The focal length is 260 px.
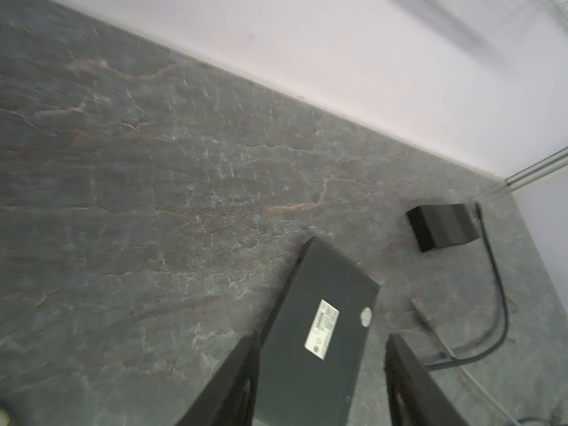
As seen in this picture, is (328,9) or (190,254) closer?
(190,254)

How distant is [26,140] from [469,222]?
0.590 metres

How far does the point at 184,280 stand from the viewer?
0.826ft

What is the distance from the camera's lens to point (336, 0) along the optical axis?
0.327 m

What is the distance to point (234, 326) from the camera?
252 millimetres

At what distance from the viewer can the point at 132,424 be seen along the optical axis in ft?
0.667

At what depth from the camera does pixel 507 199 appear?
61.0 cm

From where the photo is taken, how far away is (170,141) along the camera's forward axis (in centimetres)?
30.1

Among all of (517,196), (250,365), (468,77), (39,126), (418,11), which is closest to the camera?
(250,365)

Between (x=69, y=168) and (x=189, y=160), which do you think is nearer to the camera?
(x=69, y=168)

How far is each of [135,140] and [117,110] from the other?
0.037 m

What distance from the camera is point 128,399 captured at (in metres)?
0.208

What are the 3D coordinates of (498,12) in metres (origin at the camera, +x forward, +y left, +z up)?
(0.329, -0.307, 0.269)

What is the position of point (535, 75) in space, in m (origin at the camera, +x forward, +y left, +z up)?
(0.405, -0.448, 0.230)

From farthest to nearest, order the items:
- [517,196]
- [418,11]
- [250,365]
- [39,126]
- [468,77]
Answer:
[517,196]
[468,77]
[418,11]
[39,126]
[250,365]

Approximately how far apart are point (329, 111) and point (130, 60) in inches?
11.05

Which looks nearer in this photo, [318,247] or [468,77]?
[318,247]

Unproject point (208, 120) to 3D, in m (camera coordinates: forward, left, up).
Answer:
(0.331, 0.089, 0.106)

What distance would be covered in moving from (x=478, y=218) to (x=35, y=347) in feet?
2.181

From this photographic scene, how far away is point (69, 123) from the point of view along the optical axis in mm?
268

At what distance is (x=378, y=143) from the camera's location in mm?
464

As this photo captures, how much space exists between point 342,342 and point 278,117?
288mm

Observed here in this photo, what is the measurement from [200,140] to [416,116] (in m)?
0.407
